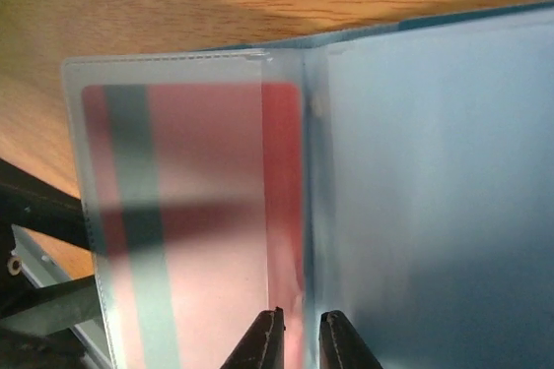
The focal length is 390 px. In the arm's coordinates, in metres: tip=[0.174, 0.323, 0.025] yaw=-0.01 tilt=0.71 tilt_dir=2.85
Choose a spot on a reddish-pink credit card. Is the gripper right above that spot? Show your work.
Reddish-pink credit card: at (197, 238)
Where the gripper would land: (307, 326)
Offset right in the image ≈ -0.027 m
Offset up in the image ≈ 0.021 m
Image right, in the arm's axes = (cos(yaw), sin(yaw)) = (cos(-0.01), sin(-0.01)) = (1.000, -0.010)
Image up, in the arm's axes = (-sin(yaw), cos(yaw)) = (0.010, 1.000)
Move = offset right × image right + offset up × image up = -0.027 × (1.000, -0.010) + 0.021 × (0.010, 1.000) = (-0.027, 0.021) m
New position = tip + move = (0.174, 0.323) + (-0.027, 0.021) = (0.147, 0.344) m
Distance to move = √((-0.027)² + 0.021²) = 0.034 m
Lined up (within 0.02 m)? 0.034 ≥ 0.02, so no
